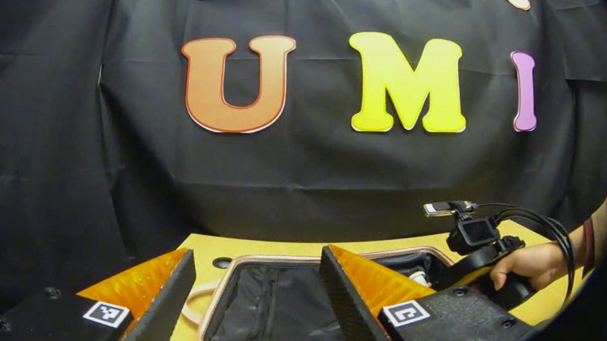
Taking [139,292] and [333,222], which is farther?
[333,222]

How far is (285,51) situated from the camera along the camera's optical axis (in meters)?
0.56

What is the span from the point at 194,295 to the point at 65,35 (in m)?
0.75

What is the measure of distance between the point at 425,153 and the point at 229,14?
0.66 meters

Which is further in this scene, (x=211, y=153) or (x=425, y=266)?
(x=211, y=153)

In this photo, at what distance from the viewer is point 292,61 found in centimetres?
56.6

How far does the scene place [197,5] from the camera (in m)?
0.53

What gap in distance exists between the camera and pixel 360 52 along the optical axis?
56.0cm

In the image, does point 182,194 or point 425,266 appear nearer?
point 425,266

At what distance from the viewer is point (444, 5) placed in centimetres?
52.5

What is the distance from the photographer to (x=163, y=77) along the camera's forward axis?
0.56 m

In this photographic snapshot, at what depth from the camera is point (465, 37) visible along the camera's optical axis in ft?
1.78

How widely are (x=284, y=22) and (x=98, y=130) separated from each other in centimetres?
59.8

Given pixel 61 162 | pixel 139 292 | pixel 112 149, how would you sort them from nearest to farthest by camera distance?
pixel 139 292
pixel 61 162
pixel 112 149

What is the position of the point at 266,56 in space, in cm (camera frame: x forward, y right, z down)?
(56.3, -8.3, -31.3)

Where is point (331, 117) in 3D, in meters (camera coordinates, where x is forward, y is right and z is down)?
(0.591, 0.068, -0.140)

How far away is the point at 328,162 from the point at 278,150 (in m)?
0.12

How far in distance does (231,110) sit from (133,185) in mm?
372

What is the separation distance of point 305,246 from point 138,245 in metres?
0.50

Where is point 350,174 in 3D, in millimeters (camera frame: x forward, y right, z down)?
(616, 115, 12)

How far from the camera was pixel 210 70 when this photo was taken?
567 millimetres

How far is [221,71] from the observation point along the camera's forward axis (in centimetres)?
56.8

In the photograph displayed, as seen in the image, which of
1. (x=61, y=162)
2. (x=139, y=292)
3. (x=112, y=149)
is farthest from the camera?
(x=112, y=149)
